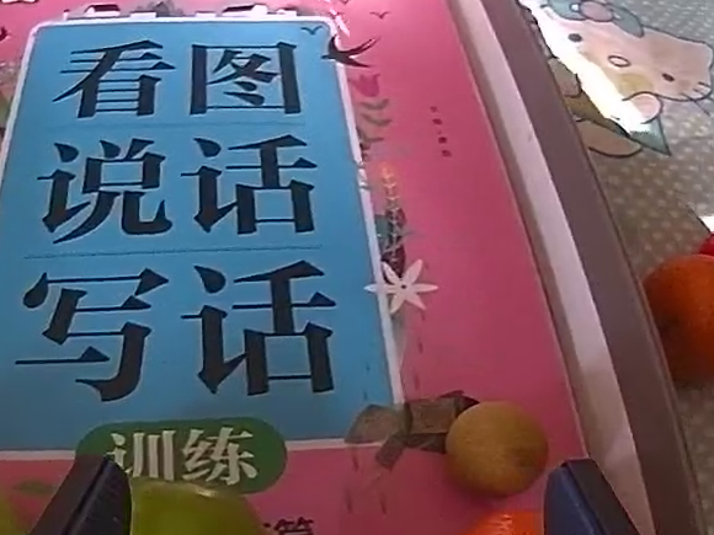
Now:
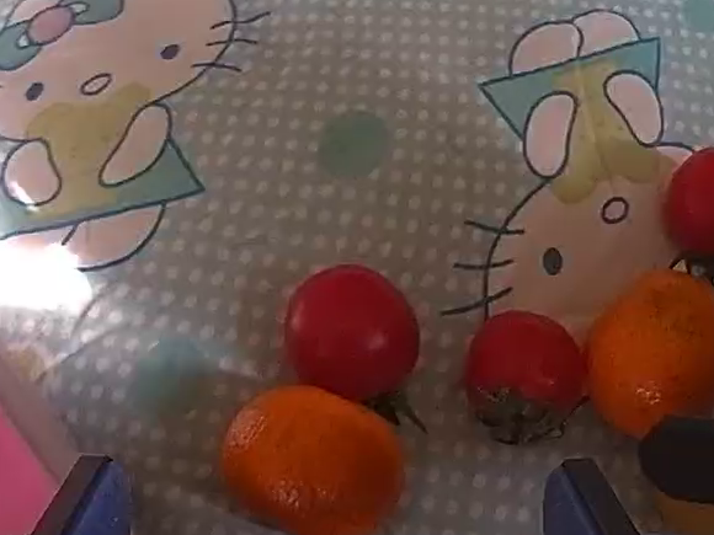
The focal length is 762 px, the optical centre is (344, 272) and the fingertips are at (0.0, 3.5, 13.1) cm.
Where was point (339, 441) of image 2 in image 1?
out of view
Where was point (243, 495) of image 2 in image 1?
[669, 295]
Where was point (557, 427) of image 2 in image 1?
out of view
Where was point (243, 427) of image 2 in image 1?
[684, 259]
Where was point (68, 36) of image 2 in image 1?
[606, 25]
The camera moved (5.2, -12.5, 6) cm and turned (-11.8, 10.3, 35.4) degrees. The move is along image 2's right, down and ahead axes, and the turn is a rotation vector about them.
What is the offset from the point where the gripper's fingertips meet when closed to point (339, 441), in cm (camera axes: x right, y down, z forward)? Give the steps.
In image 1: out of view, so can't triangulate
Depth ~ 15.1 cm
Right of the camera = (x - centre x) * depth / focal length = (339 - 344) * 15.1 / 762 = -0.1 cm
Down from the camera = (y - centre y) * depth / focal length = (441 - 272) * 15.1 / 762 = 3.3 cm
From the fingertips = (right, down, depth) - fingertips = (-0.1, 3.3, 15.1) - (0.0, 3.5, 13.1) = (-0.1, -0.2, 2.0) cm
Between the fingers? no
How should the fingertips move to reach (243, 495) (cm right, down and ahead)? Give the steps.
In image 1: (669, 295)
Lens distortion: large, but it mostly cancels out here
With the camera's turn undone = (669, 295) rotated by (11.8, -10.3, -35.4) degrees = (442, -1)
Disparity in y = -1 - 495 = -496 px
Pixels from centre = -1 - 272 = -273 px
Depth = (focal length * move down - pixels from centre * move ahead) / disparity = (762 * (-12.5) - (-273) * 6) / (-496) = (-9525 - (-1638)) / (-496) = -7887 / (-496) = 15.9 cm
Right of the camera ~ -2.2 cm
Down from the camera ~ 4.8 cm
From the fingertips = (right, down, depth) - fingertips = (-2.2, 4.8, 15.9) - (0.0, 3.5, 13.1) = (-2.2, 1.3, 2.8) cm
Between the fingers? no
